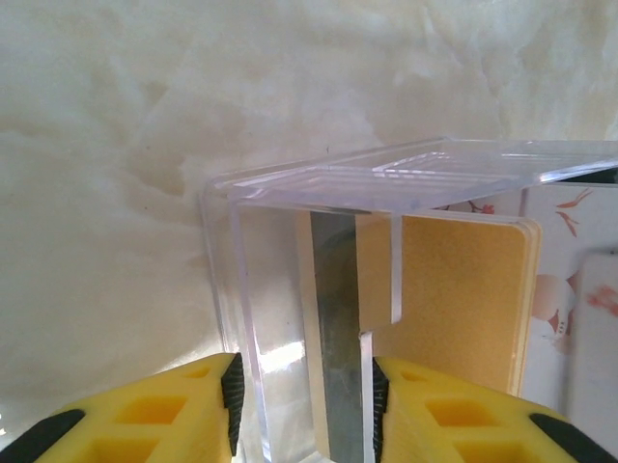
Q: distance between pixel x=376, y=166 and pixel x=308, y=366 (inches)? Round it. Digits only. 3
Figure out whether pixel x=513, y=66 or pixel x=45, y=380 is nearer the camera. pixel x=45, y=380
Depth check: which is nearer the camera, pixel x=259, y=65 or pixel x=487, y=417? pixel x=487, y=417
What's the z-distance of pixel x=308, y=366 from the camera (inches)? Round it. Digits only. 5
